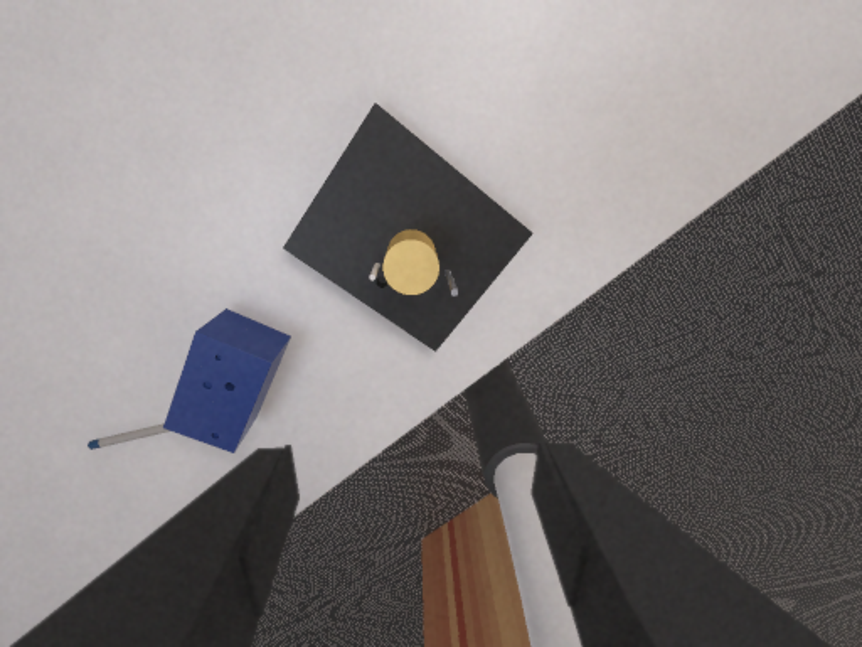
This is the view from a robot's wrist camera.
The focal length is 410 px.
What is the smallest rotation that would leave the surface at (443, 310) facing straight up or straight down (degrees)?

0

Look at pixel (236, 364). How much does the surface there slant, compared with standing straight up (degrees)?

90

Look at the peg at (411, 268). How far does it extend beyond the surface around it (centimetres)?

5.9

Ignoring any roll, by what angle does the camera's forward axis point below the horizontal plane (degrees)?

69

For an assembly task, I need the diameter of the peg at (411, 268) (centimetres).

4.6

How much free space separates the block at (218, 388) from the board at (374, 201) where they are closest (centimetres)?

8.2

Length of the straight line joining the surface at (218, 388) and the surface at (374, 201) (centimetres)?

22.6

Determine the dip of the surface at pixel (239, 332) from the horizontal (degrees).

90

